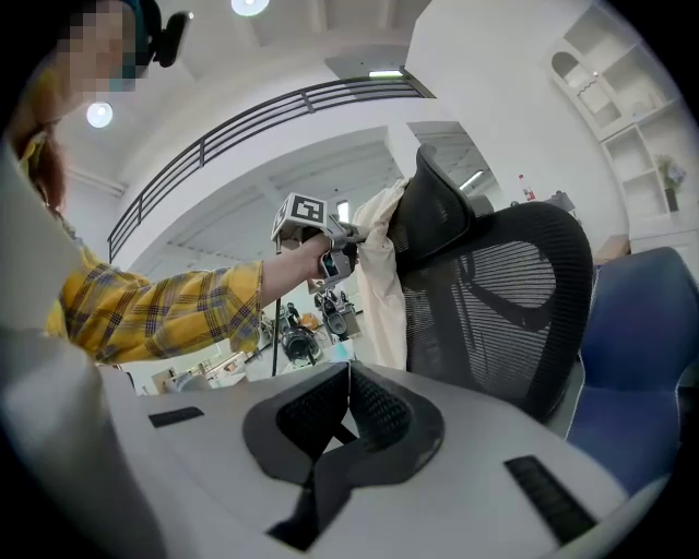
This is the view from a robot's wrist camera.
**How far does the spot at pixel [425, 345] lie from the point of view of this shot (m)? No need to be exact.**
It's about 0.28 m away.

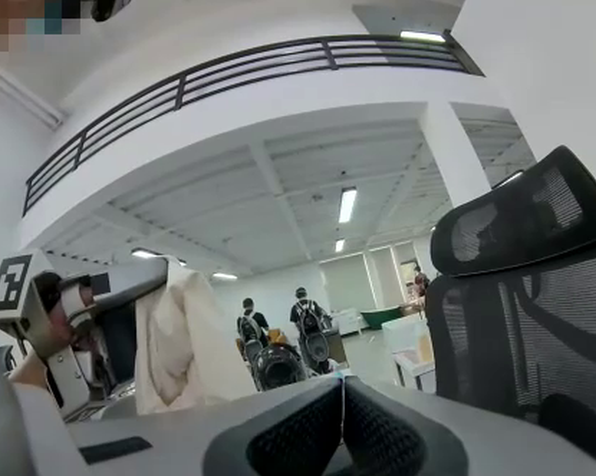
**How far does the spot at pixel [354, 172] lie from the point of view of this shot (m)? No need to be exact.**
It's about 2.86 m away.

